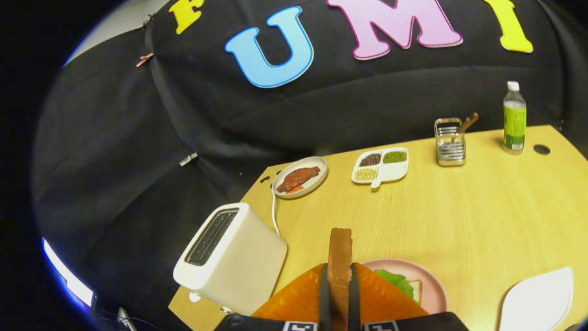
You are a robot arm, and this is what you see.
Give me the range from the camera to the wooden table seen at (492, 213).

~243 millimeters

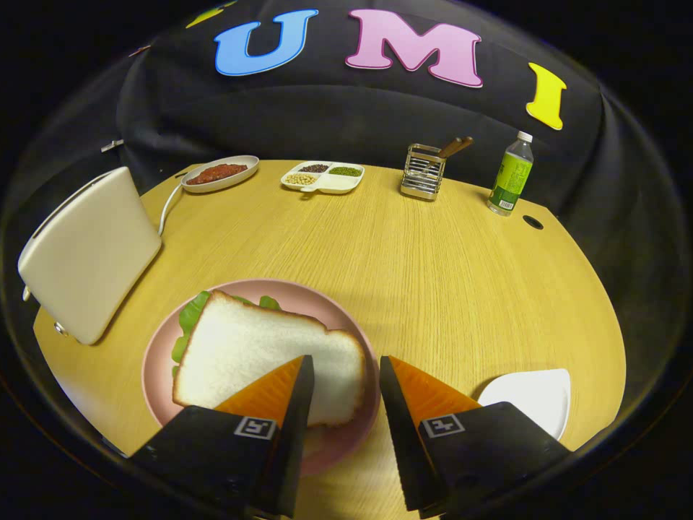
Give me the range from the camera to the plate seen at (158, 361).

~131 millimeters

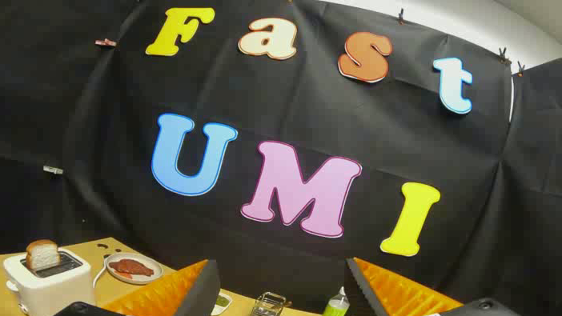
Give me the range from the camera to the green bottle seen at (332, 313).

~561 millimeters

